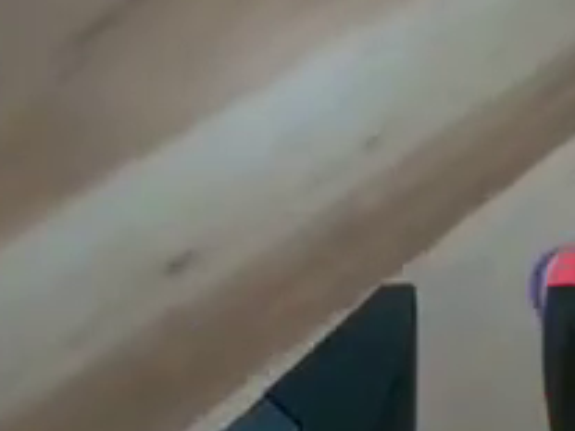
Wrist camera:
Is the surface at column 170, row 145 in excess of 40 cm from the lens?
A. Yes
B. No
B.
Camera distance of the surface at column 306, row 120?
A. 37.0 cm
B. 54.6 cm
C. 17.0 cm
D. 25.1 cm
C.
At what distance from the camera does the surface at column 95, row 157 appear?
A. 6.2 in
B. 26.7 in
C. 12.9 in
A.
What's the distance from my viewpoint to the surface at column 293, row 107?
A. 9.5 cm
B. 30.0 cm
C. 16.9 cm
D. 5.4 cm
C.
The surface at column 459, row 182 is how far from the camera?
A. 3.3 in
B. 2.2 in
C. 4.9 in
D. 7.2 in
D.
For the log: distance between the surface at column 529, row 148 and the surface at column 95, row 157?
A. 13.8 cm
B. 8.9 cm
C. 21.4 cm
B.
